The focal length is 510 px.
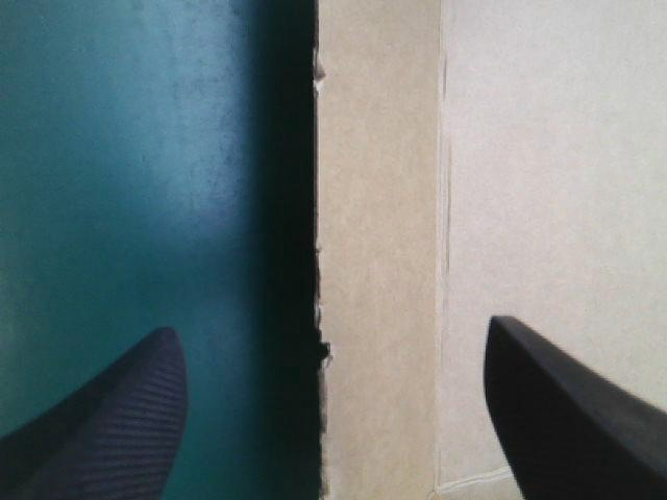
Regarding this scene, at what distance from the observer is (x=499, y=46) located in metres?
0.250

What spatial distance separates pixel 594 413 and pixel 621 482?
0.44 inches

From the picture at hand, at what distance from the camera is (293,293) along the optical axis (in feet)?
0.735

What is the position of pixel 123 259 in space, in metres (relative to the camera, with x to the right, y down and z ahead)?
(-0.079, 0.014, 0.200)

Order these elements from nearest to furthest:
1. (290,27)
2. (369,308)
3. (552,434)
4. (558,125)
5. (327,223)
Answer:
1. (552,434)
2. (327,223)
3. (369,308)
4. (290,27)
5. (558,125)

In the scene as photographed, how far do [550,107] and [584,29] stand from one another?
45 millimetres

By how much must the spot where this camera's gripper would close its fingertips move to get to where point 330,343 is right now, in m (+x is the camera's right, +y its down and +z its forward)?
(-0.001, 0.007, 0.045)

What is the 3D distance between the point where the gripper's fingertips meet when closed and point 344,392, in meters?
0.058

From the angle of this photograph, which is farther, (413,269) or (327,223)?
(413,269)

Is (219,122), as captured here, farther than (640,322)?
No

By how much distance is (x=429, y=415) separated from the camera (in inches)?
9.55

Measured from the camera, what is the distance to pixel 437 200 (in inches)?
9.62

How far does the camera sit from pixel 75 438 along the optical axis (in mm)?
75

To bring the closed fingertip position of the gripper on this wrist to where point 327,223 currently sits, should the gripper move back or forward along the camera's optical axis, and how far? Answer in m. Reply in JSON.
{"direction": "forward", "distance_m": 0.043}

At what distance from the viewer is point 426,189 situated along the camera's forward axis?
0.231m

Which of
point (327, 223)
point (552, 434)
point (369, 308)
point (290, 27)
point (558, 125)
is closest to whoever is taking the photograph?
point (552, 434)

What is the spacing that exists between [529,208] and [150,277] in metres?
0.185

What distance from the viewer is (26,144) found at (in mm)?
186

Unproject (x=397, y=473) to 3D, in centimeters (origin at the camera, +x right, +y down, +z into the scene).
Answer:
(2.7, 10.0, 20.8)

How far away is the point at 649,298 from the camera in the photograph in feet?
0.975

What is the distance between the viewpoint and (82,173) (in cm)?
19.3

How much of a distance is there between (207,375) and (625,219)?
23.4cm

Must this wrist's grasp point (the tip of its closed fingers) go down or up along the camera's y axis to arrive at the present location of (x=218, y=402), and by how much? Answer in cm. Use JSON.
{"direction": "down", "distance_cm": 4.3}

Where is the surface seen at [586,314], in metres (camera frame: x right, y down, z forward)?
(0.139, 0.049, 0.282)

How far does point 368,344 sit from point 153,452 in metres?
0.098

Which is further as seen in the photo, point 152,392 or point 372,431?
point 372,431

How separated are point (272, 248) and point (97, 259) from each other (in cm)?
6.8
